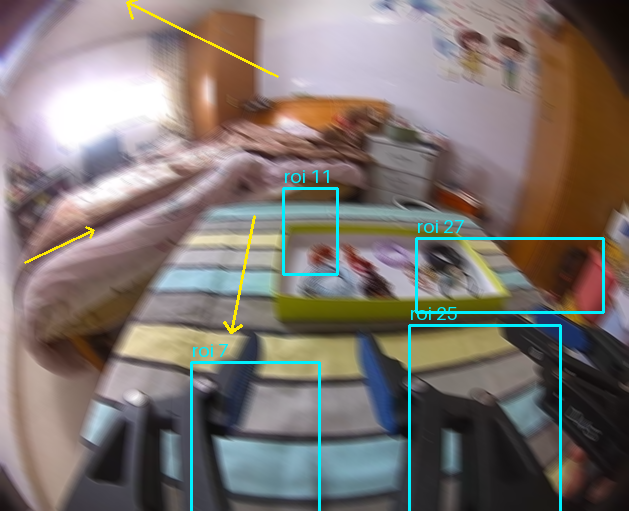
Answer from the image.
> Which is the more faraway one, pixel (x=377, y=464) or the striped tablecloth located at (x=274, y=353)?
the striped tablecloth located at (x=274, y=353)
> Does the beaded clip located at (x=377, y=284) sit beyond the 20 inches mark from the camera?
no
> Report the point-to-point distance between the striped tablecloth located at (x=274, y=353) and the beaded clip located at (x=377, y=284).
5.2 inches
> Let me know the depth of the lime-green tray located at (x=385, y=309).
9.0 inches
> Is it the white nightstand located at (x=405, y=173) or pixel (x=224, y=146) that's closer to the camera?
the white nightstand located at (x=405, y=173)
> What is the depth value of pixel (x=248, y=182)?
32.5 inches
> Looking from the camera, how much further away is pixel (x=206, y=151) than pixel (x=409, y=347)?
49.2 inches
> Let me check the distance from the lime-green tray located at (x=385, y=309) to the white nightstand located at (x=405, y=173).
48.0 inches
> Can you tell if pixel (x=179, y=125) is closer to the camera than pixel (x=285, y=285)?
no
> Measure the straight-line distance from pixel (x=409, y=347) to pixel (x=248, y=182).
31.8 inches
